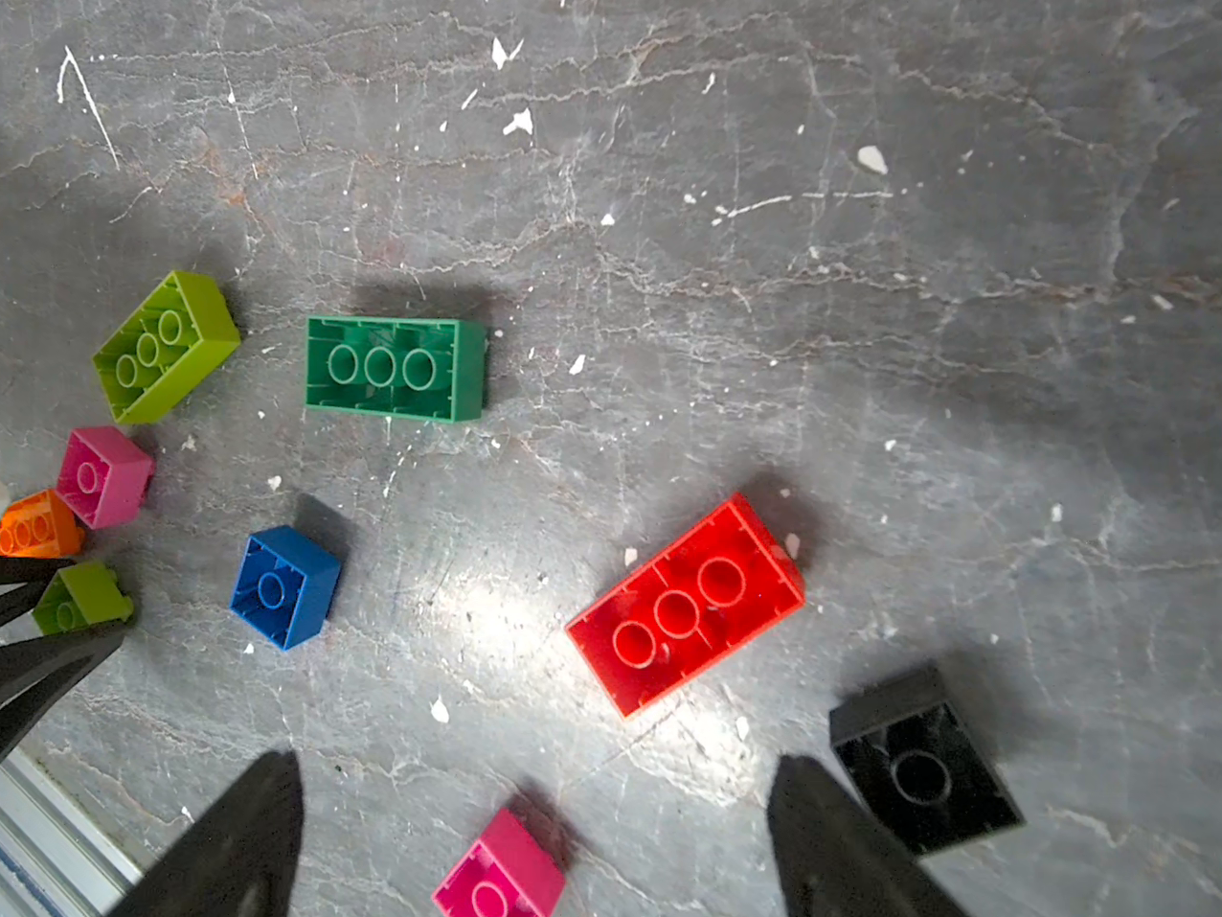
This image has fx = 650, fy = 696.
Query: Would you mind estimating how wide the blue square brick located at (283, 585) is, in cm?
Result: Something like 4.1 cm.
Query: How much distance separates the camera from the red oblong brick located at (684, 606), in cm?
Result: About 19.3 cm.
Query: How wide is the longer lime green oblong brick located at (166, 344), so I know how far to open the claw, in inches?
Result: 1.6 in, roughly.
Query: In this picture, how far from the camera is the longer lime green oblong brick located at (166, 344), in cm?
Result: Estimated at 26.8 cm.
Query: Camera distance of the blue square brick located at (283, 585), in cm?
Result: It's roughly 25.1 cm from the lens.
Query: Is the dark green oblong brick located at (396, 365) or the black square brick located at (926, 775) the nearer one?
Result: I'd say the black square brick.
